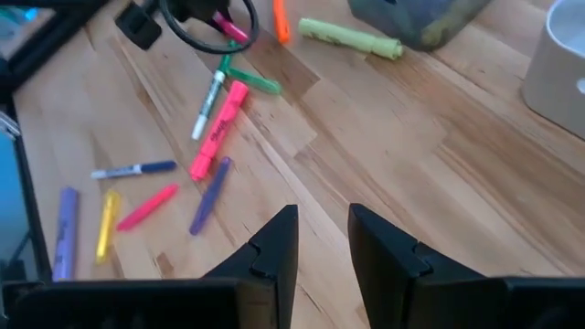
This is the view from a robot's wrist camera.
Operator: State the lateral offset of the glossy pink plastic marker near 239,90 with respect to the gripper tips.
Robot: About 7.9 centimeters to the left, I think.
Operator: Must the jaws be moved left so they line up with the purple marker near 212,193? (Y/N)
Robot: Y.
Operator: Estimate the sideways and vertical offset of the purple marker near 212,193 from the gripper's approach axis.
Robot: Move 10.3 centimeters to the left and 8.4 centimeters down.
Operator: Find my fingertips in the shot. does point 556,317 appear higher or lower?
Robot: In the shot, point 556,317 appears lower than the fingertips.
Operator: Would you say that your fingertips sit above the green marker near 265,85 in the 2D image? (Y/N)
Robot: N.
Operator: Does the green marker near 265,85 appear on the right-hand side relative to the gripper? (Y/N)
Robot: N.
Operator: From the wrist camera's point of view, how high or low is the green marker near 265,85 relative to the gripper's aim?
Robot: Shift 2.2 centimeters up to line up.
